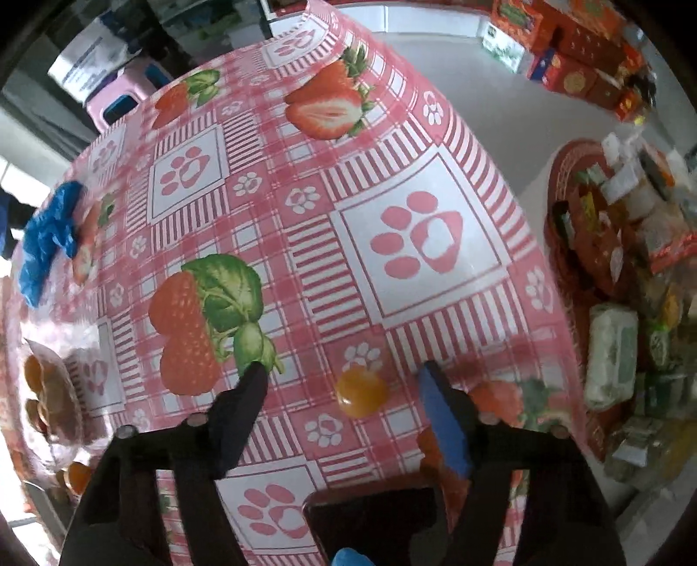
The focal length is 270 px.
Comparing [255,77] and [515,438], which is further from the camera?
[255,77]

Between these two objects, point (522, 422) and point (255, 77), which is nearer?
point (522, 422)

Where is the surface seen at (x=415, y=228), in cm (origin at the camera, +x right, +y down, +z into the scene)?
(3.8, -3.6, 13.3)

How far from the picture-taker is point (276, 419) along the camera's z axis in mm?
134

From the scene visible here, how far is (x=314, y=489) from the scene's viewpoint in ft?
0.409

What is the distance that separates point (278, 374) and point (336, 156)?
13.5 cm

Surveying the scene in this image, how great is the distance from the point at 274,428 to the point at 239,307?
72mm

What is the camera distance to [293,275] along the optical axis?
5.75 inches

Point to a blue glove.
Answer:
[48,235]

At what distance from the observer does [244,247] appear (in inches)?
5.99

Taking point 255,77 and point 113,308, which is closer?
point 113,308

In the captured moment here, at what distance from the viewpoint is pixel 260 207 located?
156 millimetres

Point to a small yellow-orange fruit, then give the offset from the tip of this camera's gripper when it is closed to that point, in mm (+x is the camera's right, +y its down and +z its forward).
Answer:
(362, 391), offset (8, 5, -15)

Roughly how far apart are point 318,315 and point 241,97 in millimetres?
211

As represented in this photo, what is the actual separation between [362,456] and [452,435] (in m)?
0.069

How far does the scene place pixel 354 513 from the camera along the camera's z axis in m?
0.108

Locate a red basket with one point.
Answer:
(575, 244)

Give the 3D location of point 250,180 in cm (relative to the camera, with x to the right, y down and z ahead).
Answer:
(-6.2, -7.9, 16.1)

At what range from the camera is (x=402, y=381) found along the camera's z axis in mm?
129

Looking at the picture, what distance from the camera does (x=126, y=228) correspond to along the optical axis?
0.555ft
